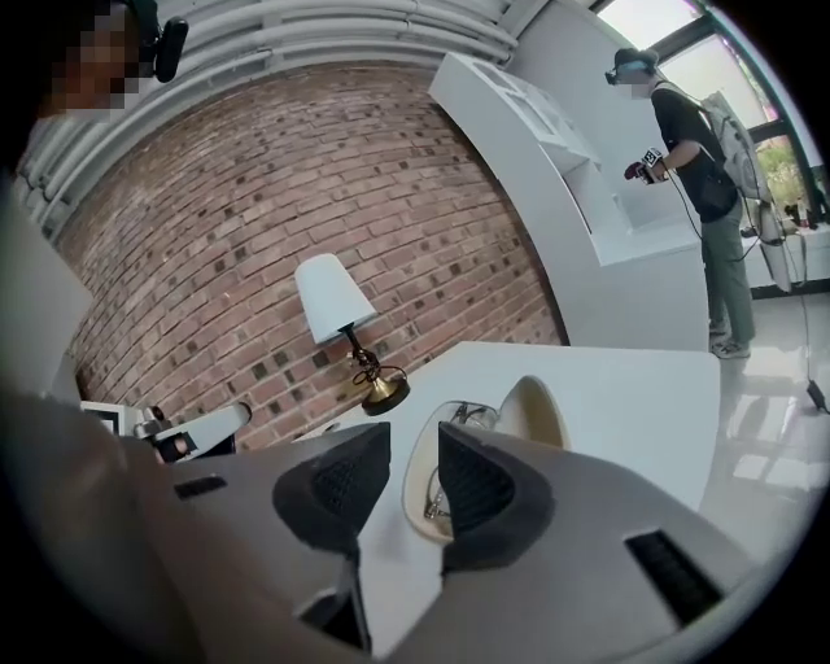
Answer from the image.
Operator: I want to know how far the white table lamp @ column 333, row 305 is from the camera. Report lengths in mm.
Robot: Approximately 382mm
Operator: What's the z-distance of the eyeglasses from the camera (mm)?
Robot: Approximately 123mm
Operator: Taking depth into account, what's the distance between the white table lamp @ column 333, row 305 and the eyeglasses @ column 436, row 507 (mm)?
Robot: Approximately 369mm
